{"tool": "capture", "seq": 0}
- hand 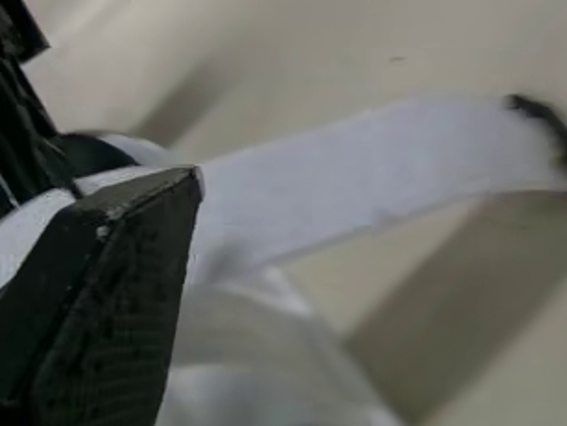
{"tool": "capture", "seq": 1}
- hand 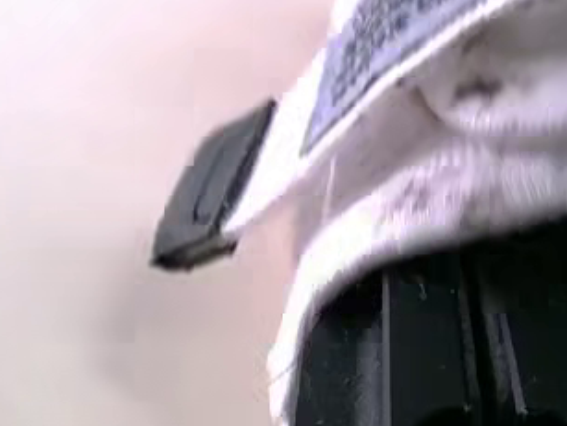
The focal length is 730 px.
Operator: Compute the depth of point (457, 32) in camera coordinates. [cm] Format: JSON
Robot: {"value_cm": 6.0}
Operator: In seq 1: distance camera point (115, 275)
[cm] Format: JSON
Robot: {"value_cm": 13.2}
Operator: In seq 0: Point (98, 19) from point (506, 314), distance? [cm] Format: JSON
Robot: {"value_cm": 15.7}
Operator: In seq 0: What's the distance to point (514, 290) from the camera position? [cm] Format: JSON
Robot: {"value_cm": 14.7}
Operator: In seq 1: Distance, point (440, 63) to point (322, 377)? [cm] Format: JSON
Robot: {"value_cm": 2.9}
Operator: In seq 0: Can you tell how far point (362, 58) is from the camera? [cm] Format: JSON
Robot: {"value_cm": 17.7}
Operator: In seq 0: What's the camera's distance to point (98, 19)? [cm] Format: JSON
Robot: {"value_cm": 23.2}
